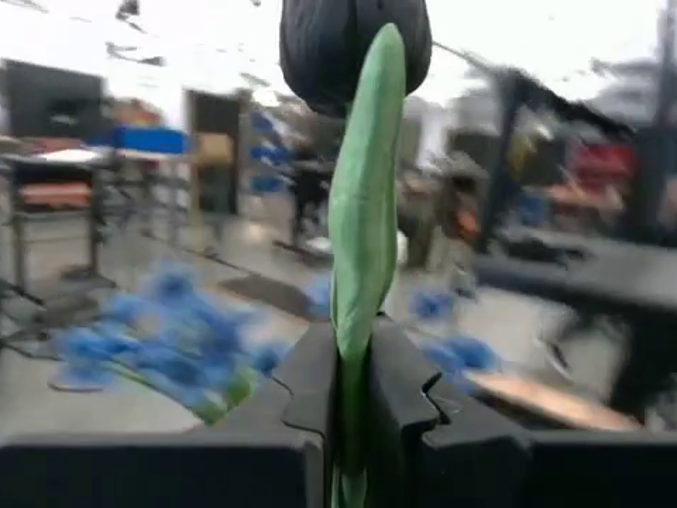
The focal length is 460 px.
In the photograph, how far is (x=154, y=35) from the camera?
4.938 meters

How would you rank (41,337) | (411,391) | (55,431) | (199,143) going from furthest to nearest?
1. (199,143)
2. (41,337)
3. (55,431)
4. (411,391)

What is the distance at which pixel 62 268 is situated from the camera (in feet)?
11.219

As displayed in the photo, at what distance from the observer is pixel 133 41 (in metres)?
4.881

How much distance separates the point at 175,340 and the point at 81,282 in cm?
339.4

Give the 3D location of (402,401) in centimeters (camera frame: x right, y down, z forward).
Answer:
(0.9, 2.2, 6.7)

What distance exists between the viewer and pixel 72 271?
3.372 metres

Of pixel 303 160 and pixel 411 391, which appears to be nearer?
pixel 411 391

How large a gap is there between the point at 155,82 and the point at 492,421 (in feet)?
18.795

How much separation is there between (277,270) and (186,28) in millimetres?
2942

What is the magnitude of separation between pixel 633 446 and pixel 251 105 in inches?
224.25

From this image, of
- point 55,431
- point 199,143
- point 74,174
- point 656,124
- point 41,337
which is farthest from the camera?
point 199,143

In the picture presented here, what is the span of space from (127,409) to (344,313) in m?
2.229

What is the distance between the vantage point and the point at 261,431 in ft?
0.188

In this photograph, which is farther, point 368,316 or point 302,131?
point 302,131

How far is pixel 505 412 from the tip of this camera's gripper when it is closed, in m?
0.657

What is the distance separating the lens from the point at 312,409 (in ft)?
0.207

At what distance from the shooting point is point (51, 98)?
123.70 inches

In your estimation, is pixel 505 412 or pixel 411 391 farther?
pixel 505 412

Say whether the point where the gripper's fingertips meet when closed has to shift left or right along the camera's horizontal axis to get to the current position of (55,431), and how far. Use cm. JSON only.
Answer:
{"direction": "left", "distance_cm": 117.4}

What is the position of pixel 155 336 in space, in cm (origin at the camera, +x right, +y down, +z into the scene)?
(-11.3, 5.1, 27.3)

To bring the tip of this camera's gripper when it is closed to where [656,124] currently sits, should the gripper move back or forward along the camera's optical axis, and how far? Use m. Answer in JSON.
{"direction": "forward", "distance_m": 0.772}

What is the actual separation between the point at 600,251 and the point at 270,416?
1359 millimetres

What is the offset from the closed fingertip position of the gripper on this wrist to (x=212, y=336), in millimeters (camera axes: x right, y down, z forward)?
(-78, 30, 163)

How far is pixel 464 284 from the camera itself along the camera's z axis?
111.3cm

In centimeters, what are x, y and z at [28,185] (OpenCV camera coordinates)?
(-199.7, -44.1, 276.0)

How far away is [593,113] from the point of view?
3.794 ft
